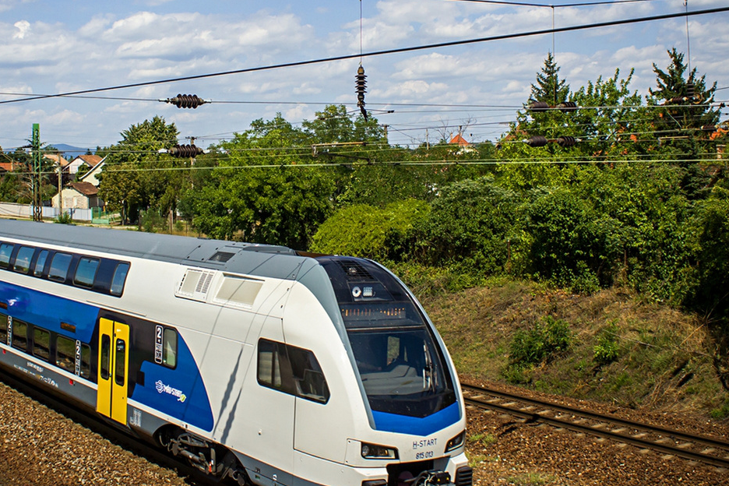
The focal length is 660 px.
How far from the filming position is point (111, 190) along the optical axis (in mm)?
62998

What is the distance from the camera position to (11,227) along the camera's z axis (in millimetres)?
16130

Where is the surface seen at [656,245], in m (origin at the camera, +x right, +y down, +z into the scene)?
(9.13, 0.03, 22.16)

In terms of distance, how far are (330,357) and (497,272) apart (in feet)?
65.7

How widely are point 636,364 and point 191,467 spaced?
40.6 feet

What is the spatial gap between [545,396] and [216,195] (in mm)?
25253

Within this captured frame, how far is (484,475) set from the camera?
38.6 feet

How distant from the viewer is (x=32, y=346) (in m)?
13.8

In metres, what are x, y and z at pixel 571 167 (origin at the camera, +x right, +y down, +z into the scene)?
(8.91, -3.38, 29.90)

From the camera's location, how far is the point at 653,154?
3532 cm

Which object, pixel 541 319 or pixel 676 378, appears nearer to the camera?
pixel 676 378

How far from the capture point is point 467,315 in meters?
24.6

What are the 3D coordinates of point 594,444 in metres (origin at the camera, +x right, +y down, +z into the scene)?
(4.25, 3.75, 13.25)

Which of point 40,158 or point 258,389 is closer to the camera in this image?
point 258,389

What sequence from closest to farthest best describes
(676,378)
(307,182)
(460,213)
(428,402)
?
(428,402) → (676,378) → (460,213) → (307,182)

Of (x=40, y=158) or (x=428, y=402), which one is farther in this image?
(x=40, y=158)

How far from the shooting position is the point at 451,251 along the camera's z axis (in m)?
29.6

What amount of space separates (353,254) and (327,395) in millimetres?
22461

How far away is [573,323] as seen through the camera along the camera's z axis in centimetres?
2132

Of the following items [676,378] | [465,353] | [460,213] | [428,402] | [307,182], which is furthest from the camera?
[307,182]

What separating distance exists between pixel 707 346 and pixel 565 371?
3469 millimetres

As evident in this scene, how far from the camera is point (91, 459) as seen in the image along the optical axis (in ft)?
37.3

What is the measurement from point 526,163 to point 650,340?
43.9ft
